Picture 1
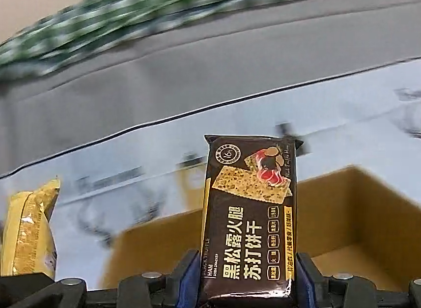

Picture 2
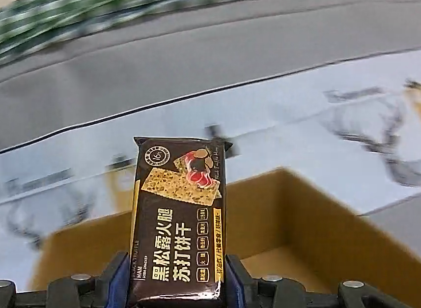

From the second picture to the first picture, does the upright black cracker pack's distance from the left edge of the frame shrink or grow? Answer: Grow.
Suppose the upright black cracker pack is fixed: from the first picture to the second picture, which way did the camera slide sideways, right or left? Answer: Right.
